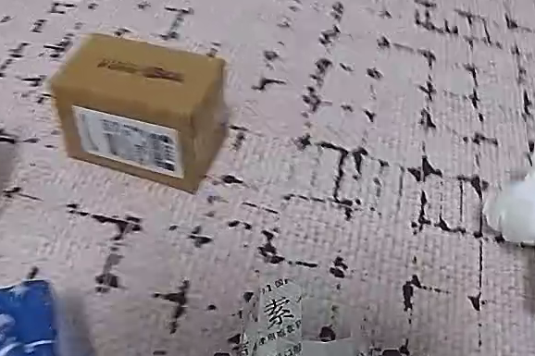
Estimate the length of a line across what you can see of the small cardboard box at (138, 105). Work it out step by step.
Actual span ≈ 3.9 cm
Opposite edges: (123, 172), (153, 42)
Span in pixels = √((153 − 123)² + (172 − 42)²) = 133 px
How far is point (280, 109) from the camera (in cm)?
19.2
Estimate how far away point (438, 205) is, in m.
0.175
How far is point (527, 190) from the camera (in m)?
0.157
